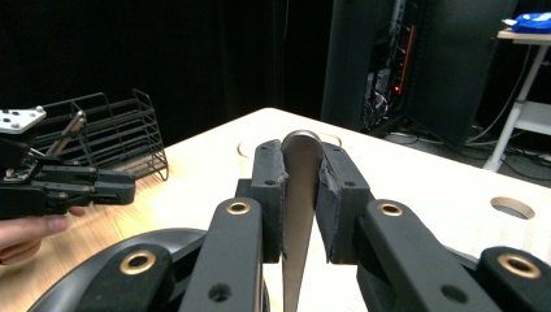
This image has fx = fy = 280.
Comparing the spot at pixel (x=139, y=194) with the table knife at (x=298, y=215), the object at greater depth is the spot at pixel (x=139, y=194).
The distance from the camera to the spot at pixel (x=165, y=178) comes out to 480mm.
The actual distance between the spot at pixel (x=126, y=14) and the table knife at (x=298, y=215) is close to 1205mm.
